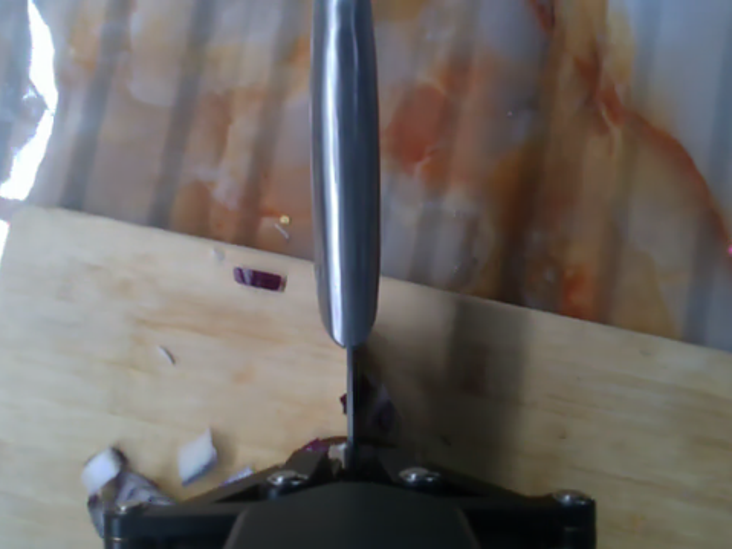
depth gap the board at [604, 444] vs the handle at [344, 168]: 4.7 inches.
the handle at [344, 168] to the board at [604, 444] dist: 7.1 inches.
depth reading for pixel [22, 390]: 11.2 inches.
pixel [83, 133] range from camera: 12.3 inches.
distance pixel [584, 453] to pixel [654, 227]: 4.0 inches.
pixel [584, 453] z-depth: 10.9 inches.
